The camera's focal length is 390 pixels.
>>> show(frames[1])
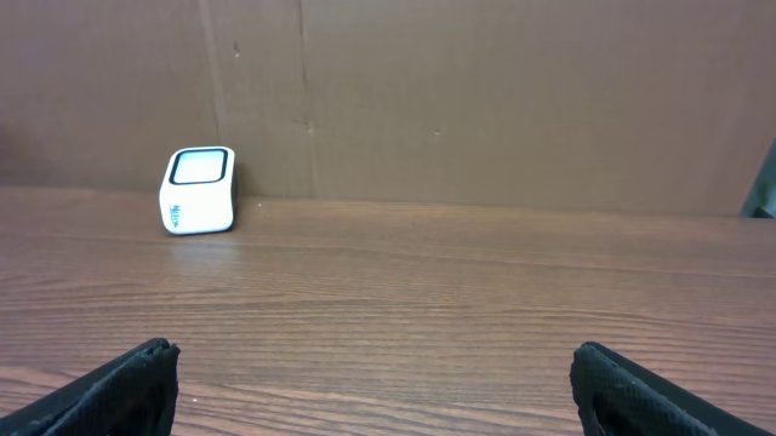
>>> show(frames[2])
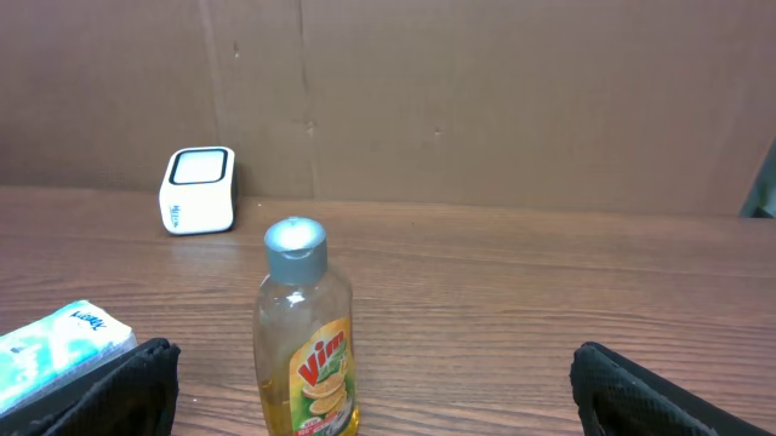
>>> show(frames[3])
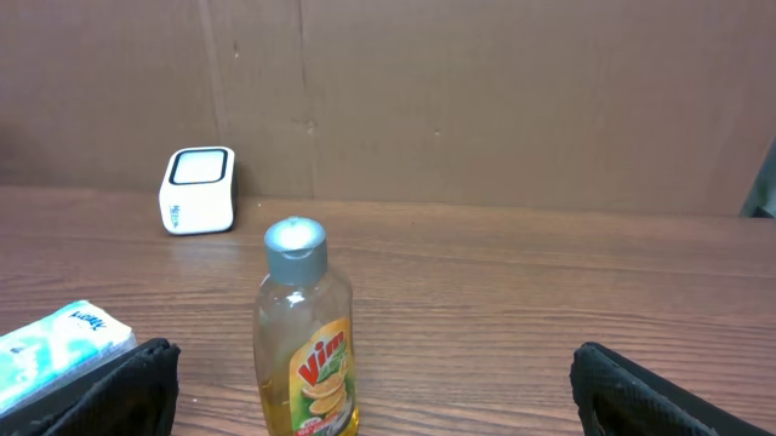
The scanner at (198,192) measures 4 in across.
